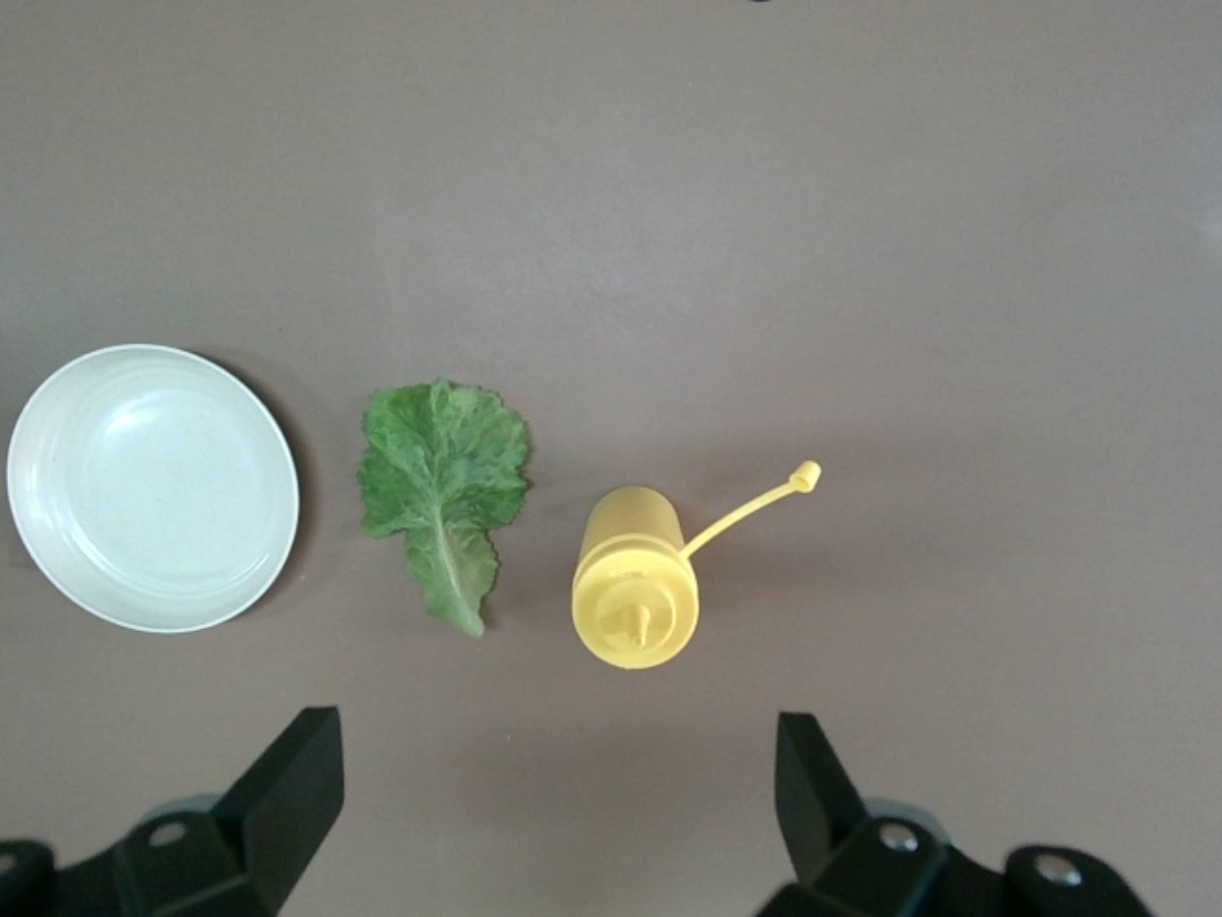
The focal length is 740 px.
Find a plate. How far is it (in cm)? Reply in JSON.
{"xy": [155, 501], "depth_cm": 51.5}
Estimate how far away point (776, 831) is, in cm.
55.0
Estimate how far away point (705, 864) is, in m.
0.555
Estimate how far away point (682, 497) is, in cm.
51.4
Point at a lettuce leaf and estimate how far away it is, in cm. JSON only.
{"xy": [440, 476], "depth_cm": 49.8}
